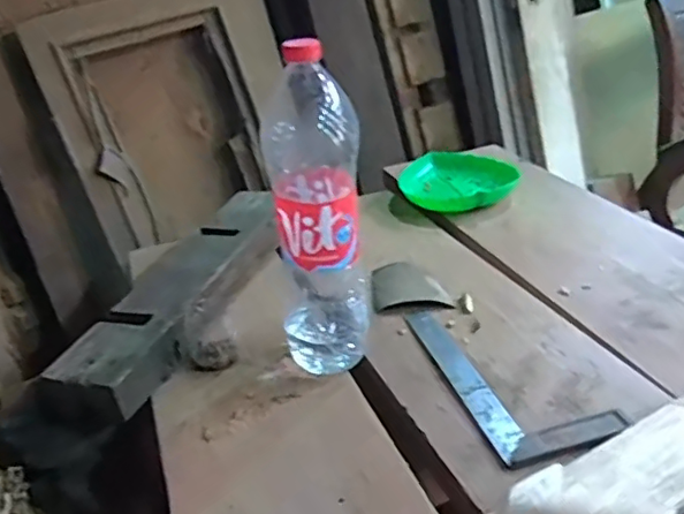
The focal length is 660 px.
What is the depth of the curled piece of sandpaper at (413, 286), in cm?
79.5
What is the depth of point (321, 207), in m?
0.579
